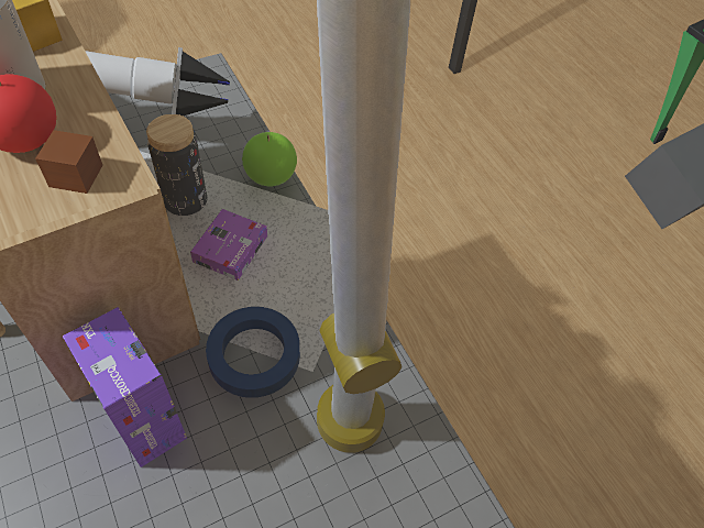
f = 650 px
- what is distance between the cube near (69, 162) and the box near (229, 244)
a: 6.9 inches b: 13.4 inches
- b
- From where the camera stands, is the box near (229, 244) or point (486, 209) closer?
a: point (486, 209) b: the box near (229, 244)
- b
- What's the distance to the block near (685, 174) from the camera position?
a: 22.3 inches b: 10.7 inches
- a
